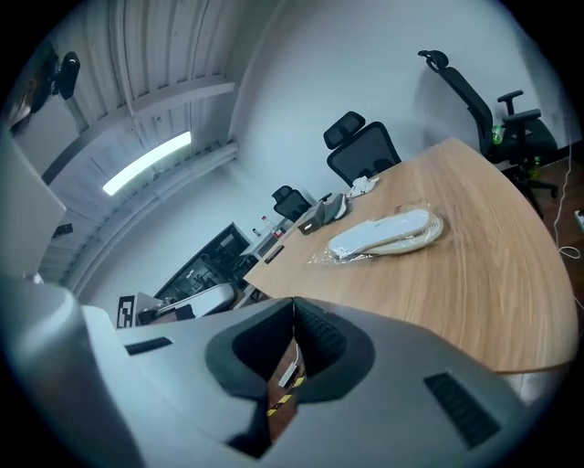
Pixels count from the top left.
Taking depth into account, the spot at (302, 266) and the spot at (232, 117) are 263.2 cm apart.
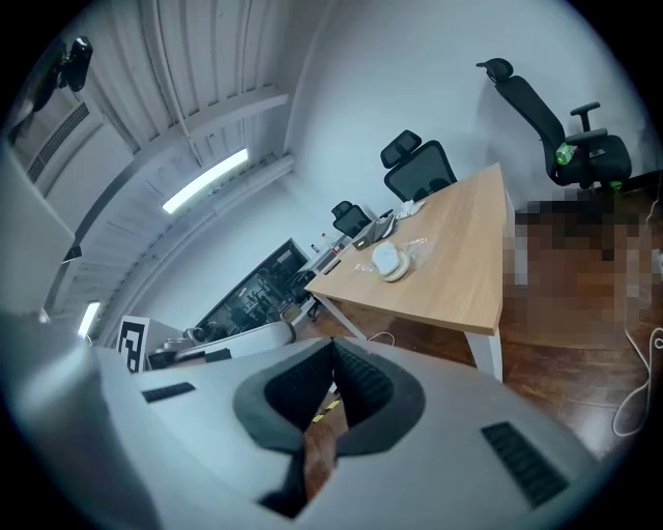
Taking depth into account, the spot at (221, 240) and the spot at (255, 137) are 203.8 cm apart.
